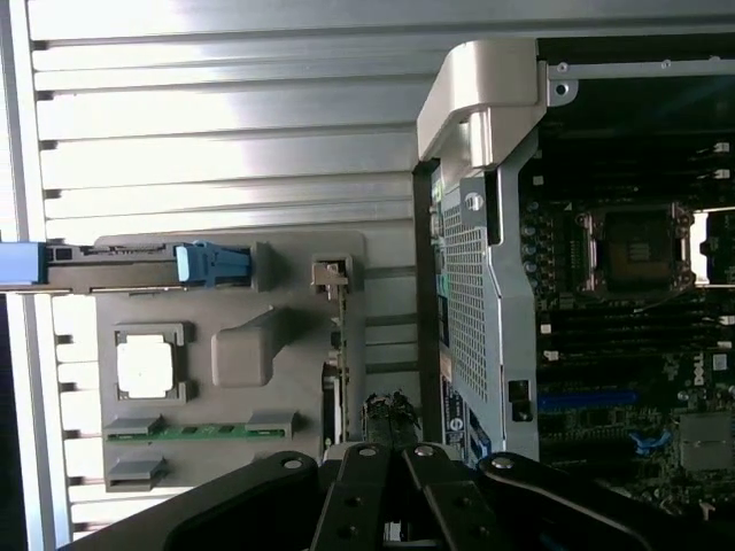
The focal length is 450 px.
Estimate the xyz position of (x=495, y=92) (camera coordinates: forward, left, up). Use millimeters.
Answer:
(206, -59, 86)

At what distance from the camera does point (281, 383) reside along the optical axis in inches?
14.67

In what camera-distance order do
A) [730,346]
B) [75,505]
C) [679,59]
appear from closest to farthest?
[679,59]
[730,346]
[75,505]

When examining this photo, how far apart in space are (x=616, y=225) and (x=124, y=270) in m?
0.35

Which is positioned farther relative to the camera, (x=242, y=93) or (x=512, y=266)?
(x=242, y=93)

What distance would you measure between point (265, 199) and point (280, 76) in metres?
0.10

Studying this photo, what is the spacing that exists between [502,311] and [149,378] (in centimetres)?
28.0

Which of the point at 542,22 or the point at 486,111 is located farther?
the point at 542,22

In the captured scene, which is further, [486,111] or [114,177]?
[114,177]

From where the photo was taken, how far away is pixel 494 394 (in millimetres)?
222

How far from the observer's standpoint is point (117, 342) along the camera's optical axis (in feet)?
1.16

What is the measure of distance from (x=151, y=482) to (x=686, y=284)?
1.486ft

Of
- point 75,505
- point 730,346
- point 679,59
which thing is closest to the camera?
point 679,59

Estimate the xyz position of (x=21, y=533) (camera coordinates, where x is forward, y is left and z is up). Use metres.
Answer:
(0.381, 0.293, -0.215)

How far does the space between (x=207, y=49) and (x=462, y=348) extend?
31.1 cm

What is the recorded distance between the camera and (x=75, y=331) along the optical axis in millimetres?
371

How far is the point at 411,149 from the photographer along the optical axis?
1.224ft

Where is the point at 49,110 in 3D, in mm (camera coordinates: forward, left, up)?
(366, 259, 139)

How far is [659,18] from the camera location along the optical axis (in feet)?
1.21

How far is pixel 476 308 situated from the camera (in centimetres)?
25.1

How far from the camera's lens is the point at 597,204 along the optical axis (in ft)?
1.18

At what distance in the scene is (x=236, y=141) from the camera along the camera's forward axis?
37.0cm

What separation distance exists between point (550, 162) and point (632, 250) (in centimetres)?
9.8
